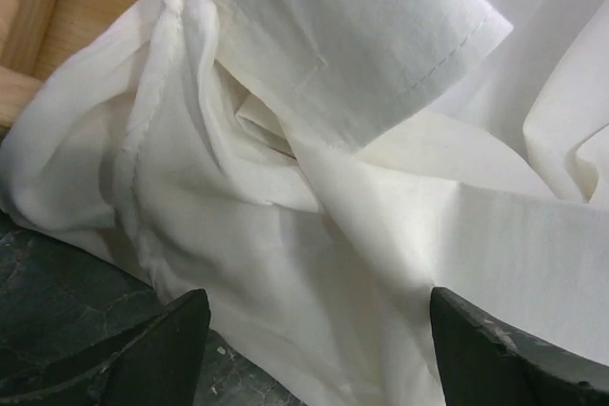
Q: Tell me the along-axis distance from the gripper's tips to the wooden box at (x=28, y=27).
A: 5.6 centimetres
Q: Would the tool's pointing direction hit within 5 centimetres of the wooden box?
A: nope
